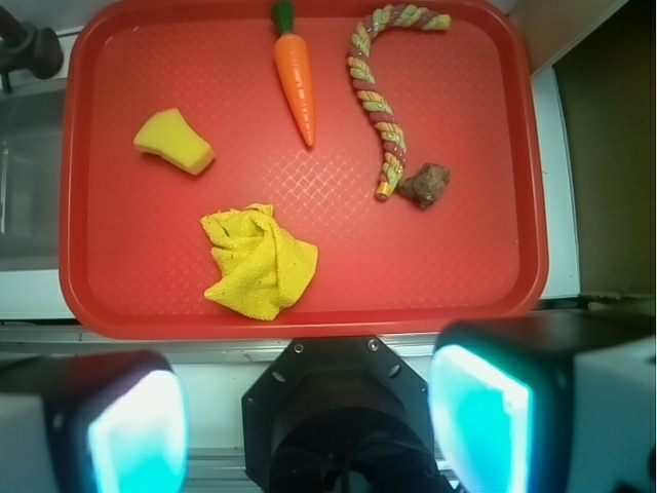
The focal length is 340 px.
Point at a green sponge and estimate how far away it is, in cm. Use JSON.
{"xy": [174, 143], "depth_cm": 25.6}
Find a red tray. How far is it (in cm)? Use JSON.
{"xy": [92, 62], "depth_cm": 28.2}
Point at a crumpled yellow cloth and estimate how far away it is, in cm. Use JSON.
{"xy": [259, 261], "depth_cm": 24.5}
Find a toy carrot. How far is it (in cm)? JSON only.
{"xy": [294, 77], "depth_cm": 27.4}
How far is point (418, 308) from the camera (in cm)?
28.5
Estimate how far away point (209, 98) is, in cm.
28.8
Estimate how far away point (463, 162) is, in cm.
29.3
